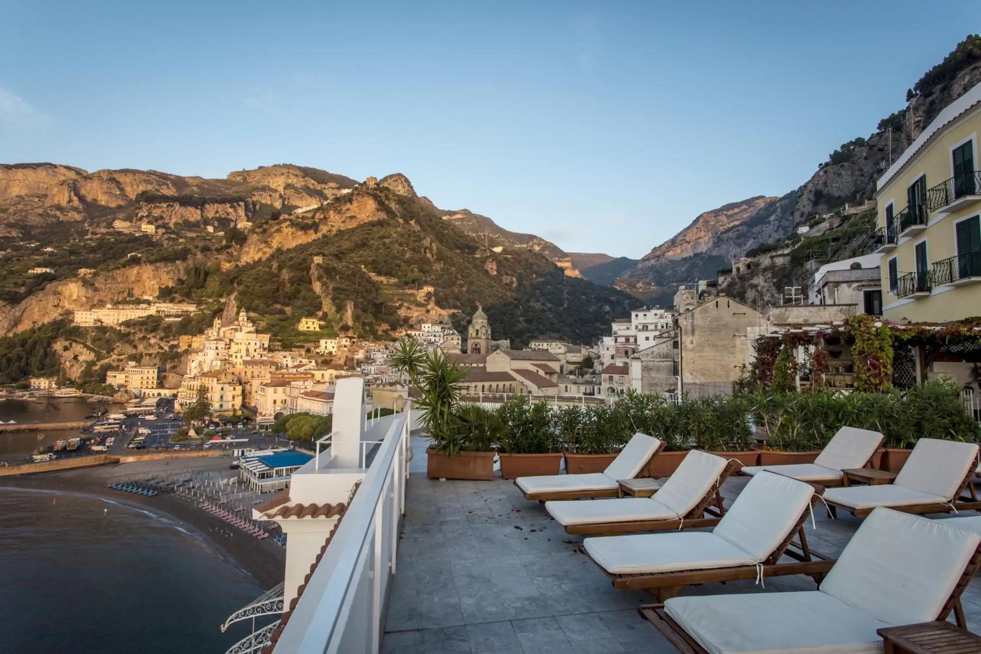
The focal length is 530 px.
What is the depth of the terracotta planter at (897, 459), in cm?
598.0
